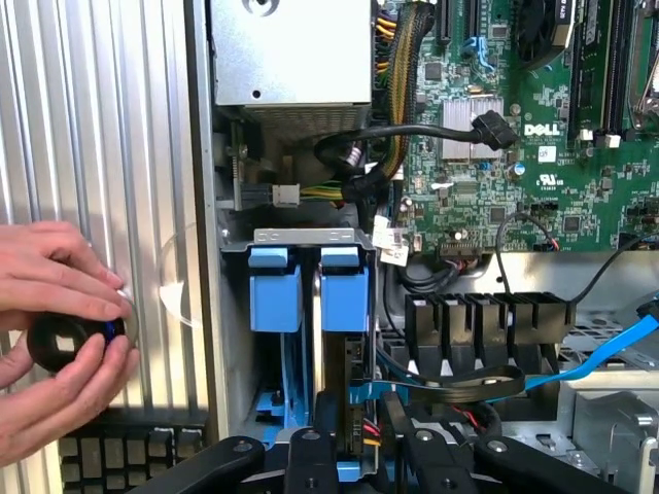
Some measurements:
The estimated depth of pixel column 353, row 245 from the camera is 18 cm.
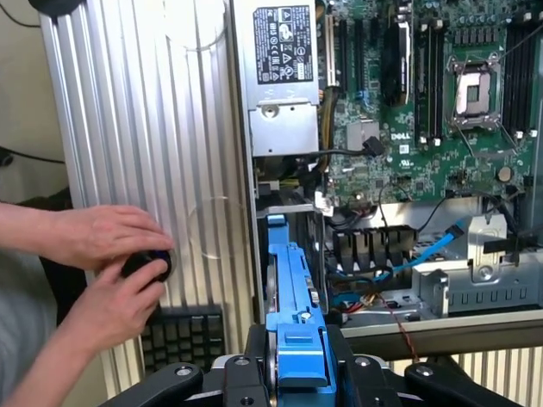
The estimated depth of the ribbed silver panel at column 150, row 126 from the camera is 47 cm.
